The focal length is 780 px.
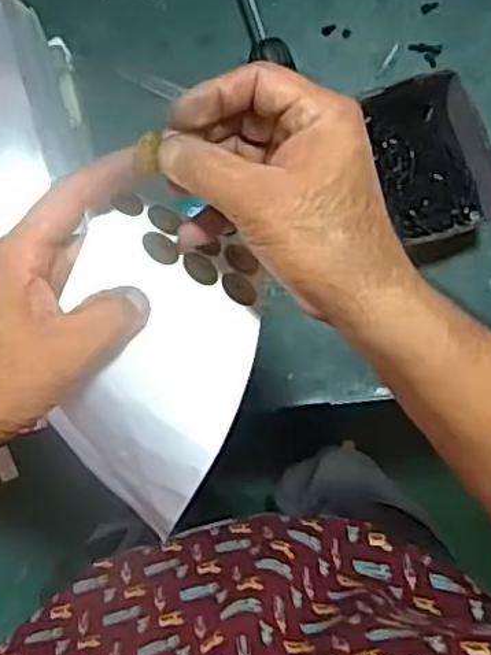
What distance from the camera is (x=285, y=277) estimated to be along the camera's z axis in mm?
371

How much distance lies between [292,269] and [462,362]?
0.085 m

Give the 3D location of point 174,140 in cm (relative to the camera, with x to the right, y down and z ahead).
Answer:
(-3.5, -9.2, 37.6)

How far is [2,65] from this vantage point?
570mm

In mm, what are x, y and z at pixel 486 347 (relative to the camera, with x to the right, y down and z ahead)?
(105, 8, 364)

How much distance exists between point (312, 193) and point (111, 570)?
251 mm

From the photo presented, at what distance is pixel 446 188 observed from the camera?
28.42 inches

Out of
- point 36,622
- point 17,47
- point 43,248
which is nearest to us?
point 43,248

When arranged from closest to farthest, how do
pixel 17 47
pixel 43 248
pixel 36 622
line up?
pixel 43 248 → pixel 36 622 → pixel 17 47

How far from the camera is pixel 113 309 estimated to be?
0.363 meters

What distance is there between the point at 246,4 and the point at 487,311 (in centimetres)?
38.0

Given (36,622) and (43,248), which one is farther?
(36,622)

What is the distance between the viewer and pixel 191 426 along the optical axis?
40.3 cm

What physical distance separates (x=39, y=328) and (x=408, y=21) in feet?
1.859

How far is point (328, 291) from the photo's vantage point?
1.189ft

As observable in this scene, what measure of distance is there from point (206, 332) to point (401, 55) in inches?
18.68

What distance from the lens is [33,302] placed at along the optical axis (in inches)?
14.18

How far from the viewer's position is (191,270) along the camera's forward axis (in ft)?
1.375

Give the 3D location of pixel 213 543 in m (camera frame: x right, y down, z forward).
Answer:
(-0.021, 0.126, 0.461)

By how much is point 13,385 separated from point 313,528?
8.21 inches

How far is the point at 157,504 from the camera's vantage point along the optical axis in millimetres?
446
